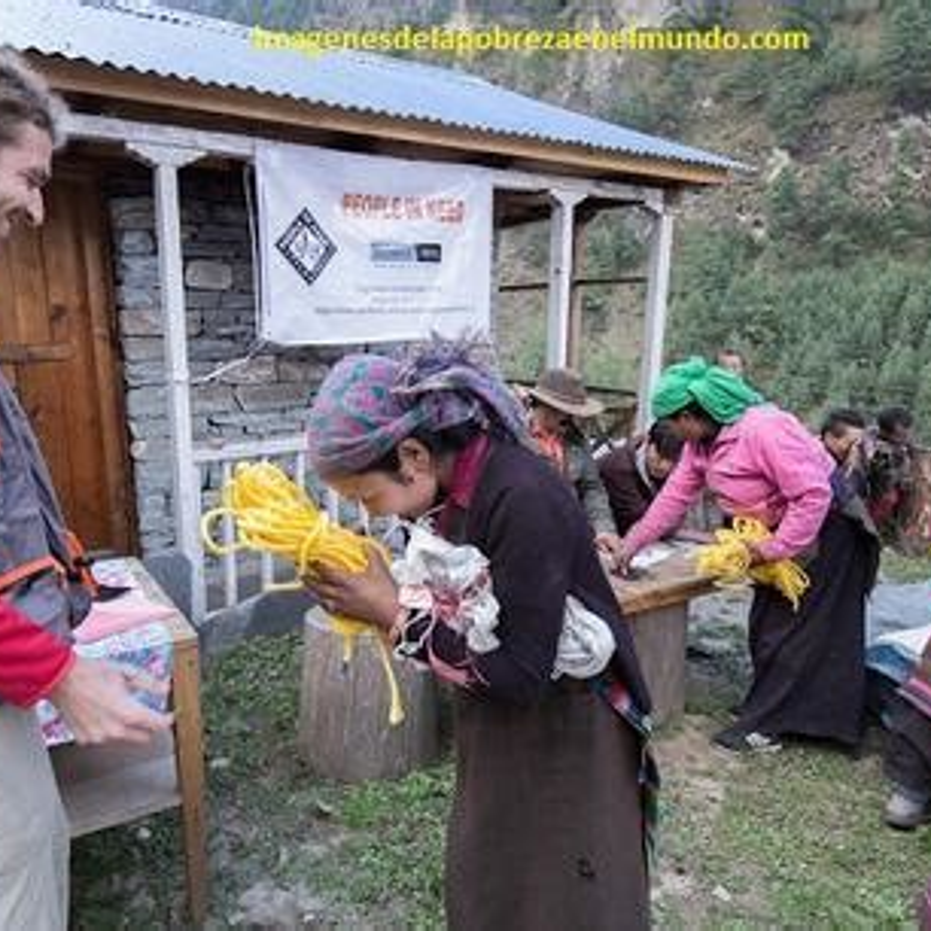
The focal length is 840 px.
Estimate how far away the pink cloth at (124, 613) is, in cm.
260.0
